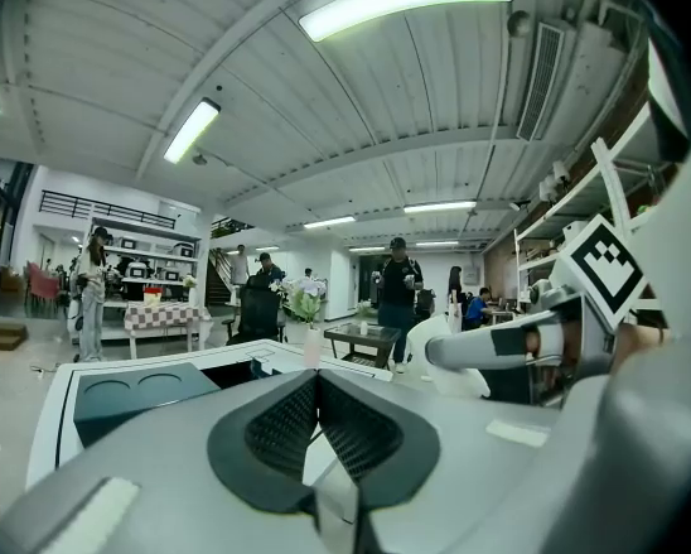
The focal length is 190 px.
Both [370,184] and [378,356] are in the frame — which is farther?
[370,184]

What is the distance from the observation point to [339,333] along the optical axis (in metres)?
1.70

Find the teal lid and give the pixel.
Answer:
(129, 394)

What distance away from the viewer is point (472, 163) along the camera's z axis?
2332mm

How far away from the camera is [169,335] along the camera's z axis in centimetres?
222.9

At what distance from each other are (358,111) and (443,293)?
16.577 feet

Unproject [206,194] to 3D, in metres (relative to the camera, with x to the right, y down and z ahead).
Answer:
(-2.864, -1.756, 3.171)

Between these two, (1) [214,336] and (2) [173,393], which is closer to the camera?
(2) [173,393]

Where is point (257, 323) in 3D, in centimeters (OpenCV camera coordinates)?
(-99.4, 53.9, 198.9)

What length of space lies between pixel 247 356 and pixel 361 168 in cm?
294.5

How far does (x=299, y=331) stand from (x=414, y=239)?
4.04 m

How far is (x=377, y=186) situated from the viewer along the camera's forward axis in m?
3.21

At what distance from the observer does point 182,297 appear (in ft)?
8.82

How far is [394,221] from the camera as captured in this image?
4671mm

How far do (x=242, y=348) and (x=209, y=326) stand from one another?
5.042 ft

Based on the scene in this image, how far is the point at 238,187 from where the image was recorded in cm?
308.4

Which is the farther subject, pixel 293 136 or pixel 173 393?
pixel 293 136

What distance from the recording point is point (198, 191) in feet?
9.83
